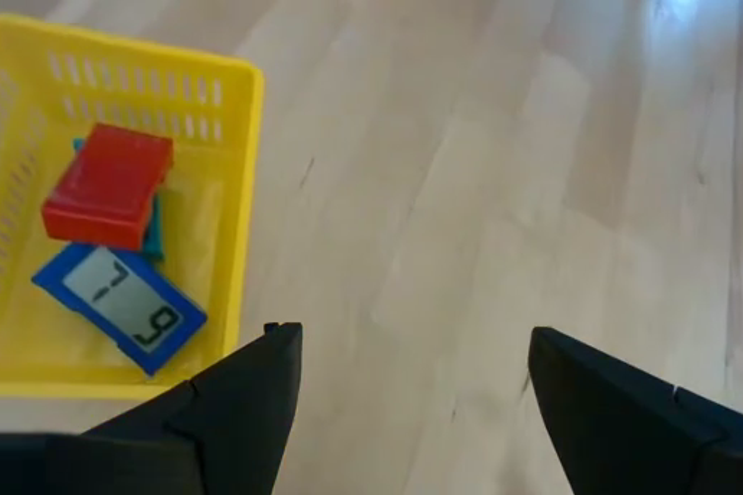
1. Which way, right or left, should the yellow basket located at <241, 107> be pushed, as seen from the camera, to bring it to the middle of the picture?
Right.
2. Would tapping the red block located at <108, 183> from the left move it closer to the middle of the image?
Yes.
